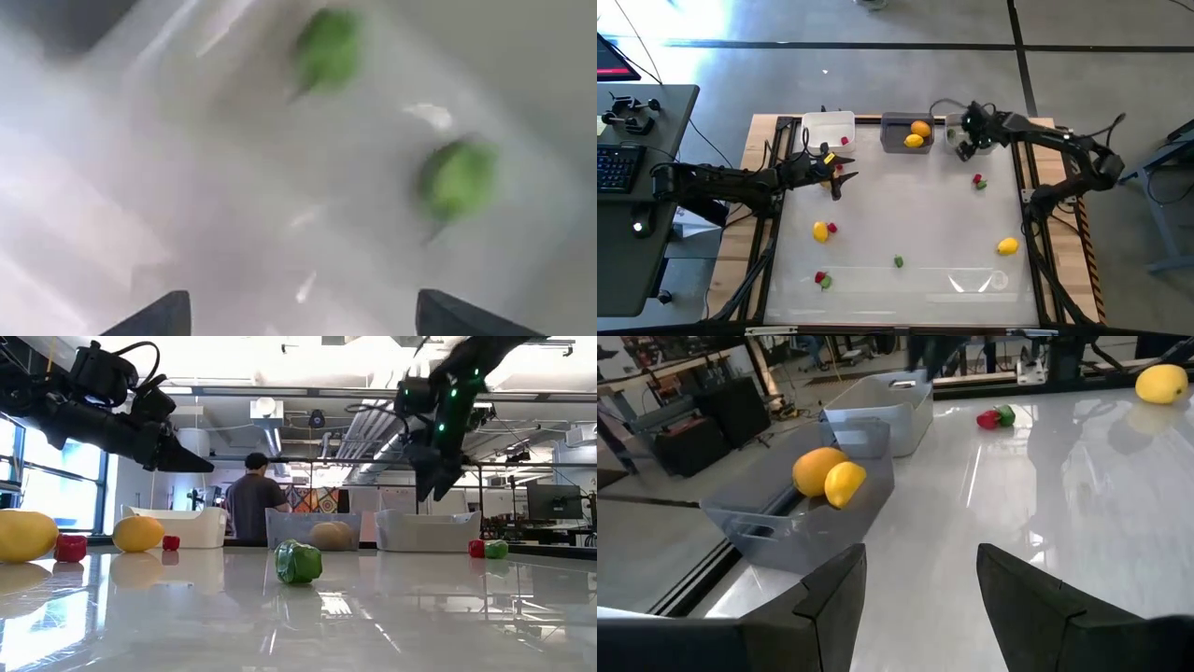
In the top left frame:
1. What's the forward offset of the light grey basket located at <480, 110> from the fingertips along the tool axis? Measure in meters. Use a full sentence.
The along-axis distance from the fingertips to the light grey basket located at <480, 110> works out to 0.130 m.
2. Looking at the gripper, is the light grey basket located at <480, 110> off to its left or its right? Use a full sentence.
Relative to the end effector, the light grey basket located at <480, 110> falls on the right.
